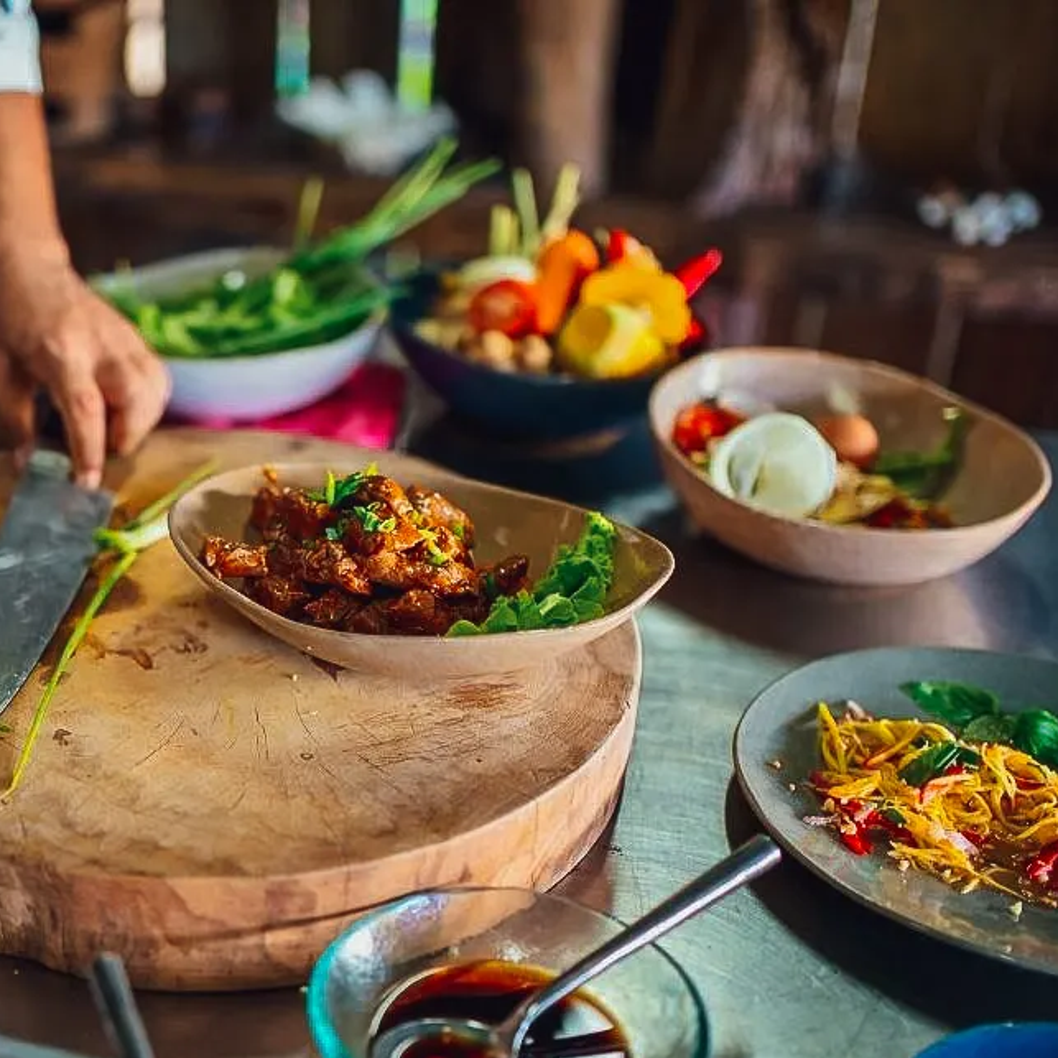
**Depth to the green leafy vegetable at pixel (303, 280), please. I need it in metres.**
1.589 metres

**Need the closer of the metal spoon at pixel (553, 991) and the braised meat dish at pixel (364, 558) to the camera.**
The metal spoon

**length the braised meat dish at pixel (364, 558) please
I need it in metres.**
0.158 metres

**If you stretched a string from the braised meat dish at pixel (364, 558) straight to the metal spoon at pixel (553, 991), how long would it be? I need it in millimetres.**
264 millimetres

